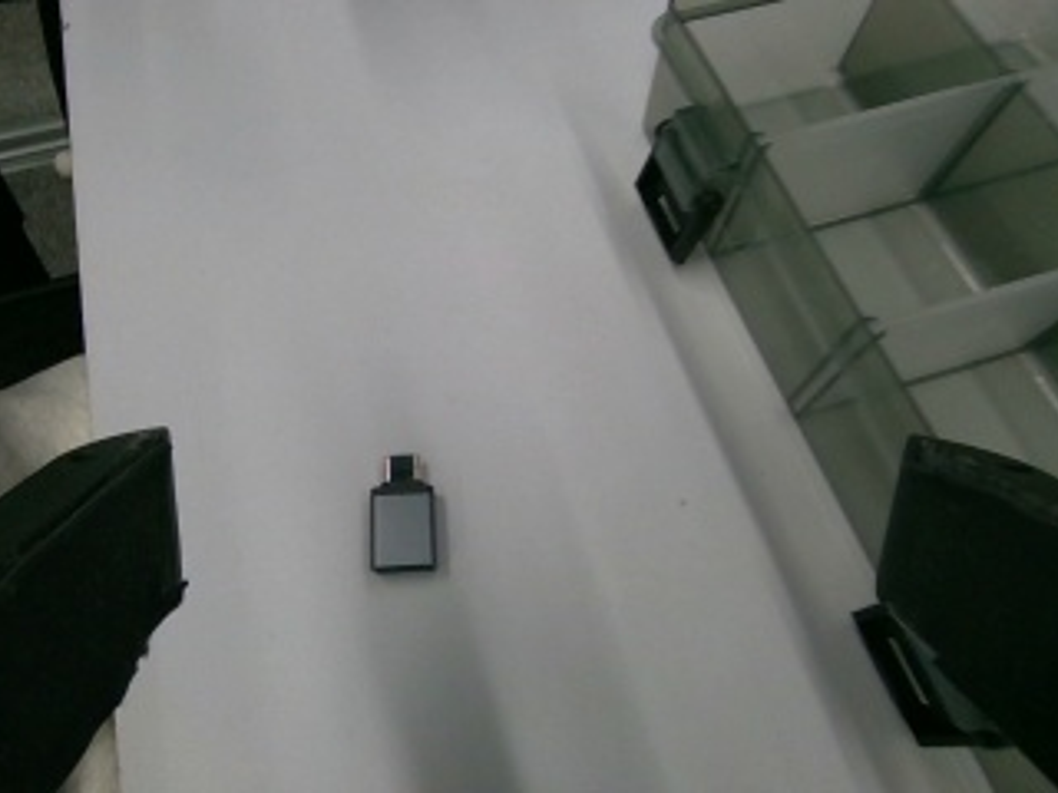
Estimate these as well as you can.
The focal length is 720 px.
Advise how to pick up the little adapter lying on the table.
Grip its body gently by the sides.
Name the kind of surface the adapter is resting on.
A smooth white tabletop.
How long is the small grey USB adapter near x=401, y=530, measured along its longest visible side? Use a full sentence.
The real-world length of the small grey USB adapter near x=401, y=530 comes to approximately 2.6 centimetres.
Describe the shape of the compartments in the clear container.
They are box-shaped with straight, flat walls.
